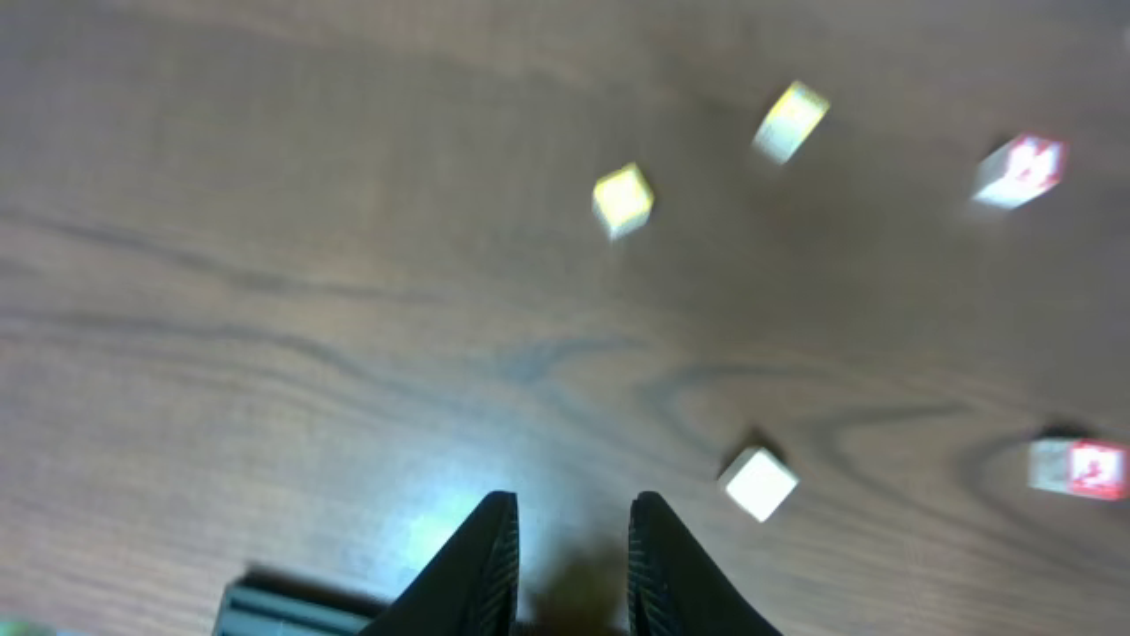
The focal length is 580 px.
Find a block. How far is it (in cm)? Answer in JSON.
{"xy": [760, 483], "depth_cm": 34.4}
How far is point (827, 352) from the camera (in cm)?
38.6
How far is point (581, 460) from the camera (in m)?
0.378
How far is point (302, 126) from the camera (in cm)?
42.8
